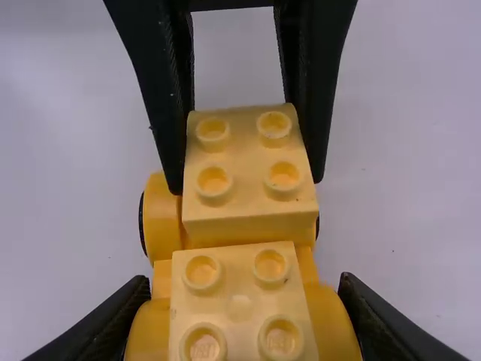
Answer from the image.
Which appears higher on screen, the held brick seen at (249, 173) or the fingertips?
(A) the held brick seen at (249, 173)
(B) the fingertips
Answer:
A
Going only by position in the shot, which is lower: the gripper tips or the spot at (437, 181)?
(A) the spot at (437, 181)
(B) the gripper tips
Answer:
B
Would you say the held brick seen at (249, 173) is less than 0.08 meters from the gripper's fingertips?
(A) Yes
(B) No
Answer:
A
